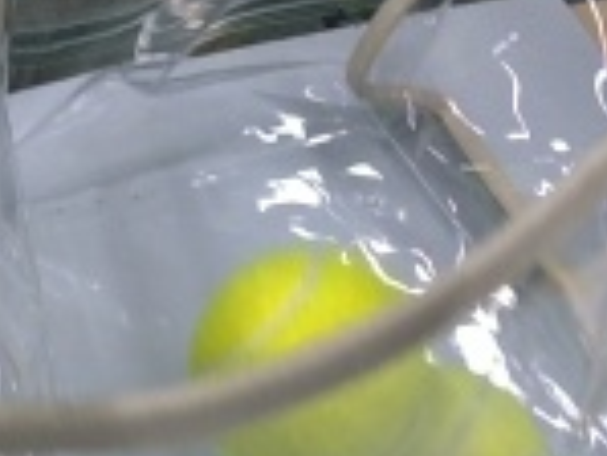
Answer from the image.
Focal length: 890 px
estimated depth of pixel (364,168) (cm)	41.2
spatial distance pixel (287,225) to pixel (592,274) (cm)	13.3
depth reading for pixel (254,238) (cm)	38.4
